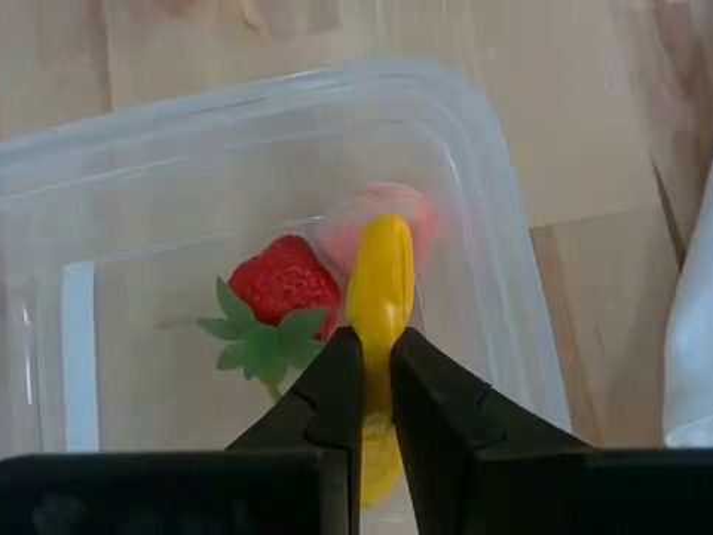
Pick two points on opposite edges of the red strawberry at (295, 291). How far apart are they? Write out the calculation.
Real size: about 2.2 cm
Endpoints: (258, 318), (325, 270)
Size in the image = sqrt((325 - 258)^2 + (318 - 270)^2) = 82 px
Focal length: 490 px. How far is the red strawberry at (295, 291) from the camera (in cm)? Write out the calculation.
Depth = focal length * real size / size in the image = 490 * 2.2 / 82 = 13.1 cm
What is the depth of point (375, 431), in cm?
9.7
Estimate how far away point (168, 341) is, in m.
0.164
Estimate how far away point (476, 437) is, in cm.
6.3
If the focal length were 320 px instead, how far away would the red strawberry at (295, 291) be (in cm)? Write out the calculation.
Depth = focal length * real size / size in the image = 320 * 2.2 / 82 = 8.6 cm
